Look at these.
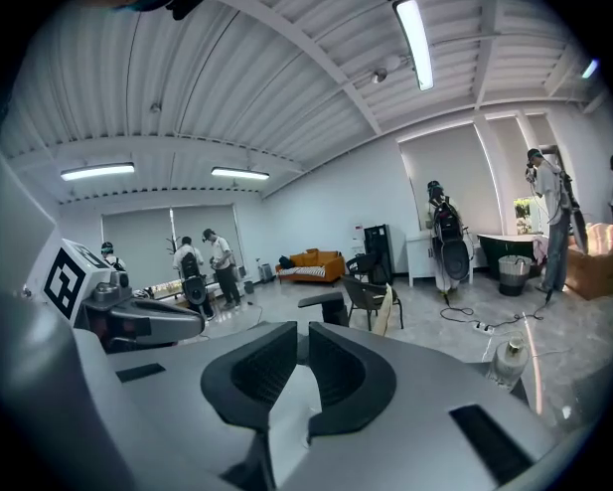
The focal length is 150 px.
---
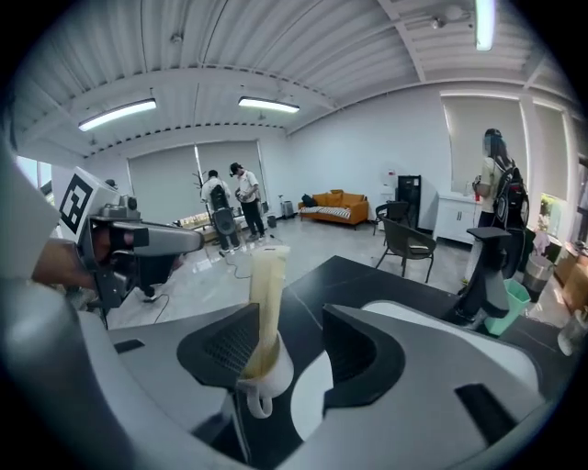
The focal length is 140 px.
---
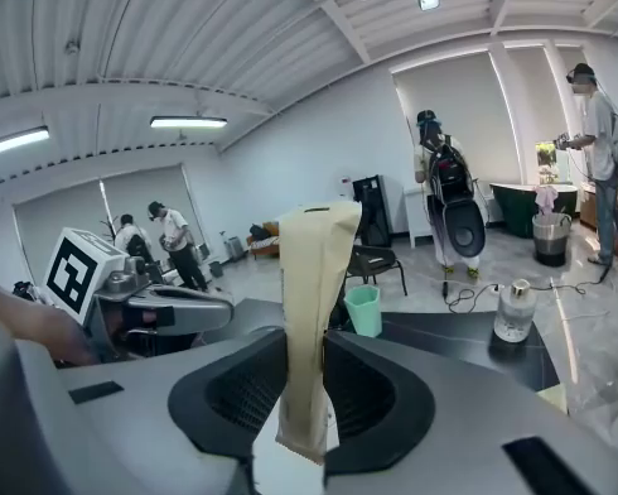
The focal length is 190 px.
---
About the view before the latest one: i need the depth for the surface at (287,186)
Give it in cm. 424
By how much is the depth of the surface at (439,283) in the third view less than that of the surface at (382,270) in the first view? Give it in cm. 94
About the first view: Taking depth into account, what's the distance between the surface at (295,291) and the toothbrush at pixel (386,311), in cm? 304
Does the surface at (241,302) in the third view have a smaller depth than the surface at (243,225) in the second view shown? yes
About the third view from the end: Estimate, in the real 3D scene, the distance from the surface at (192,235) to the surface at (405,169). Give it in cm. 493
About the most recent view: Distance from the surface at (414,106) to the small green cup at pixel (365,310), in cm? 315
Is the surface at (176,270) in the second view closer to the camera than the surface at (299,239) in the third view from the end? yes
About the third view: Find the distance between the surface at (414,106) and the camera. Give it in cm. 214
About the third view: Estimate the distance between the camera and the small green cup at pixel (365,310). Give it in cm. 32
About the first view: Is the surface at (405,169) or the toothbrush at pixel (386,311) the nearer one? toothbrush at pixel (386,311)
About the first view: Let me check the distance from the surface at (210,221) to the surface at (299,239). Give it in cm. 250
